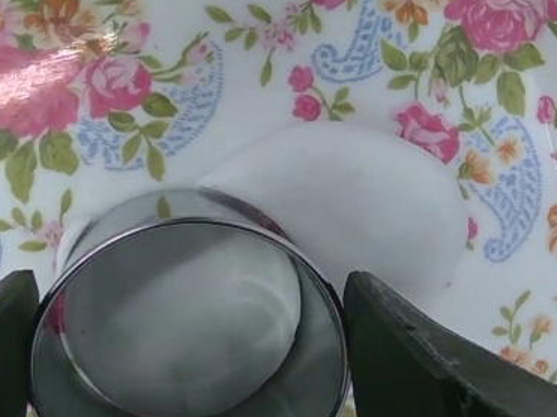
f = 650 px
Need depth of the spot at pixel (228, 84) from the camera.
165 mm.
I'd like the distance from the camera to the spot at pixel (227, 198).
166 mm.
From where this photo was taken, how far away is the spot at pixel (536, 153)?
187 mm.
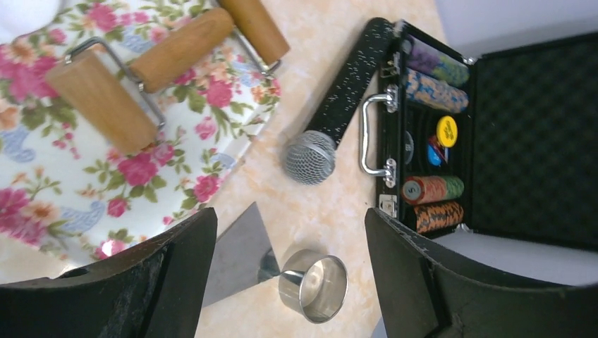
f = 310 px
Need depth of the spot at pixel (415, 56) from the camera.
397 mm.
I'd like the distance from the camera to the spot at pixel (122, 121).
189 mm.
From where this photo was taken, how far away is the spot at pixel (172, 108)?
241 mm.
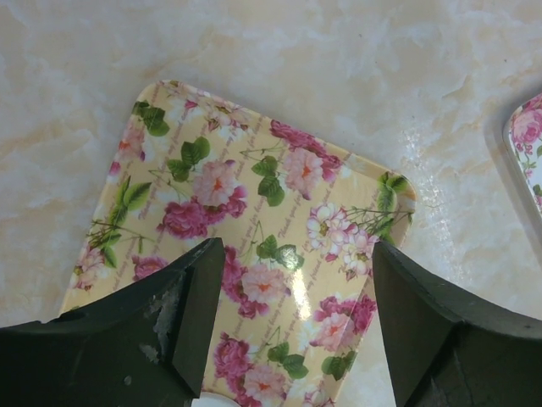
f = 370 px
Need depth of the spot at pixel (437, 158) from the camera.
277 mm.
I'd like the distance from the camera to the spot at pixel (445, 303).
82 mm.
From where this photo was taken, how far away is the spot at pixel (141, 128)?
264 mm.
